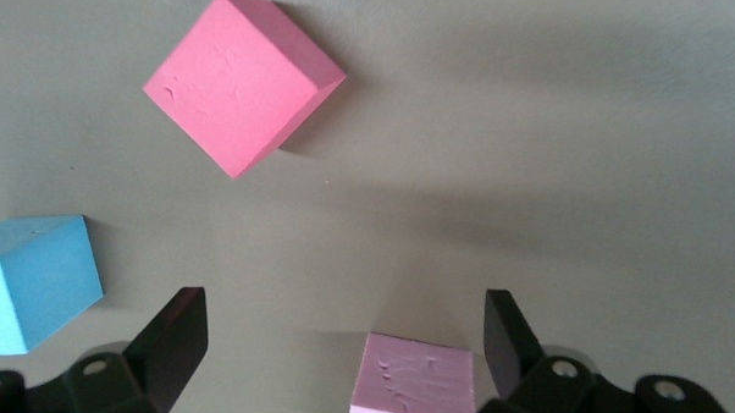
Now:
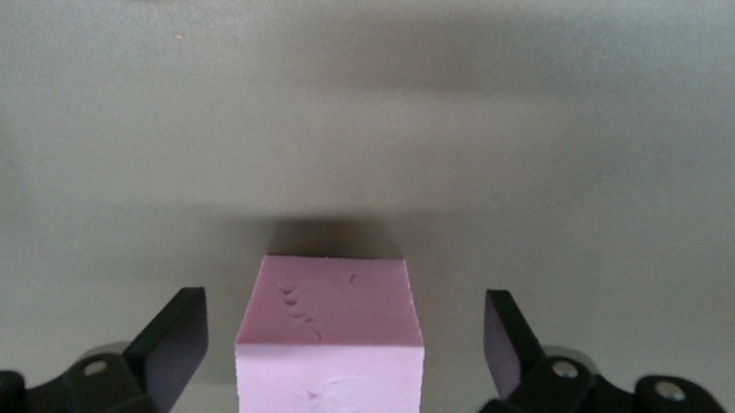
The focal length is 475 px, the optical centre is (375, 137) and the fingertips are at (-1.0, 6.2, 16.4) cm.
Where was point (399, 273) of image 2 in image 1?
[465, 363]
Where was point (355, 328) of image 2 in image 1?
[430, 406]
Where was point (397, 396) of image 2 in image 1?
out of view
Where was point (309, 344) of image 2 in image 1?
out of view
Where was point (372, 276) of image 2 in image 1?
[445, 363]
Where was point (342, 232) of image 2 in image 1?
[426, 322]
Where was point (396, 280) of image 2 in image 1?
[462, 369]
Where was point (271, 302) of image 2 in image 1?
[373, 374]
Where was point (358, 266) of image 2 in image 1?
[435, 352]
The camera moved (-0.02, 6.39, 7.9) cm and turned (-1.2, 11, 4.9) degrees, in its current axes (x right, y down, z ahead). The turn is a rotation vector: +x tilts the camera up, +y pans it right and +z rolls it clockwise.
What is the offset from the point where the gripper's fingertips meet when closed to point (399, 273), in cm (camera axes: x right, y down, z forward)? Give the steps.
Same point in image 1: (465, 363)
Lens distortion: small
Without the rotation = (465, 363) rotated by (1.2, -11, -4.9) degrees = (390, 342)
Parallax in y = 342 - 273 = 69 px
Pixels from centre = 342 - 137 = 205 px
Depth = (focal length * move down - pixels from centre * move ahead) / parallax = (475 * 6.39 - 205 * 7.9) / 69 = (3035.25 - 1619.5) / 69 = 1415.75 / 69 = 20.5 cm
Right of the camera = (x - centre x) * depth / focal length = (399 - 375) * 20.5 / 475 = 1.0 cm
Down from the camera = (y - centre y) * depth / focal length = (273 - 137) * 20.5 / 475 = 5.9 cm
Offset = (right, down, depth) - fingertips = (1.0, 5.9, 20.5) - (-1.0, 6.2, 16.4) = (2.0, -0.3, 4.1) cm
If I closed now, would that point be between the fingertips? no
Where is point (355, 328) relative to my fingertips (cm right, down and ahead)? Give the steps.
Same point in image 1: (430, 406)
Lens distortion: small
Without the rotation = (430, 406) rotated by (1.2, -11, -4.9) degrees = (360, 389)
Parallax in y = 389 - 328 = 61 px
Pixels from centre = 389 - 137 = 252 px
Depth = (focal length * move down - pixels from centre * move ahead) / parallax = (475 * 6.39 - 252 * 7.9) / 61 = (3035.25 - 1990.8) / 61 = 1044.45 / 61 = 17.1 cm
Right of the camera = (x - centre x) * depth / focal length = (355 - 375) * 17.1 / 475 = -0.7 cm
Down from the camera = (y - centre y) * depth / focal length = (328 - 137) * 17.1 / 475 = 6.9 cm
Offset = (right, down, depth) - fingertips = (-0.7, 6.9, 17.1) - (-1.0, 6.2, 16.4) = (0.3, 0.7, 0.7) cm
If I closed now, would that point be between the fingertips? maybe
